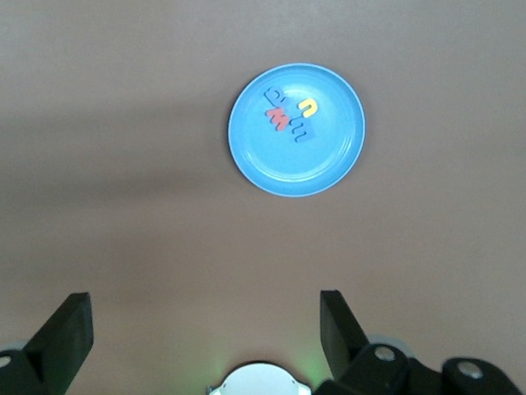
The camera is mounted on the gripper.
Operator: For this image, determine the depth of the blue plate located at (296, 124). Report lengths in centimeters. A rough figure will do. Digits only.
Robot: 57
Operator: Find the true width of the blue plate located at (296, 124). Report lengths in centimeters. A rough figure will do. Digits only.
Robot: 20
